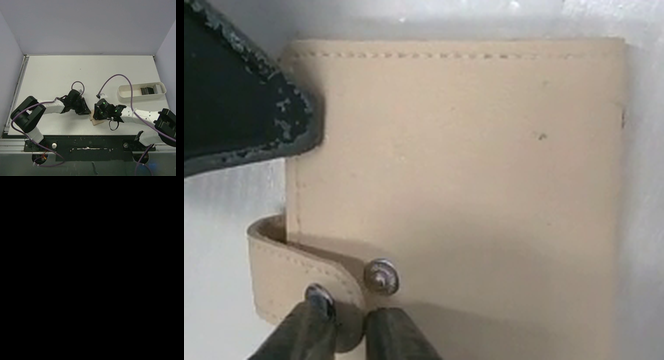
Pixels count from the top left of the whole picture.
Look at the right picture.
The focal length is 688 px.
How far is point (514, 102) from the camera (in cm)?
13.9
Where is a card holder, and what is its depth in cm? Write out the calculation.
Location: (478, 187)
Edges: (286, 208), (618, 233)
Size in pixels = √((618 - 286)² + (233 - 208)²) = 333 px
Actual size ≈ 7.6 cm
Distance from the camera = focal length × actual size / size in pixels = 688 × 7.6 / 333 = 15.7 cm
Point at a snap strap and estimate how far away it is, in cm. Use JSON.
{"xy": [286, 278], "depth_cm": 16.8}
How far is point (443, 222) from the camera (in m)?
0.152
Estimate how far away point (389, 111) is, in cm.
14.9
